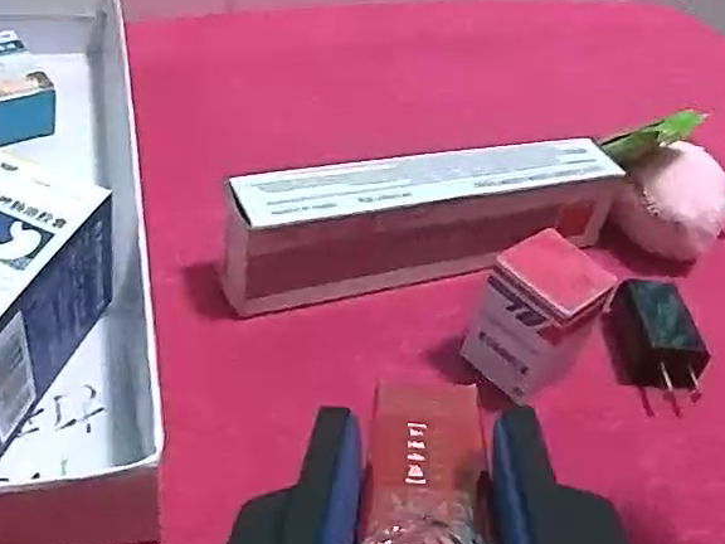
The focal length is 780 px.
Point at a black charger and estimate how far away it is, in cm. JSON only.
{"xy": [662, 344], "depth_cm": 28.6}
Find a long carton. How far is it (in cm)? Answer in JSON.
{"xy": [419, 226], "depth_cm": 29.3}
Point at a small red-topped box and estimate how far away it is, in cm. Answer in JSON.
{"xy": [538, 311], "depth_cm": 25.2}
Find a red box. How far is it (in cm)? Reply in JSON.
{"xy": [426, 514], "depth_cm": 10.6}
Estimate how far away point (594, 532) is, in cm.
9.0
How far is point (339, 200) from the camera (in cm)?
27.3
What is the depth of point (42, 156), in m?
0.32
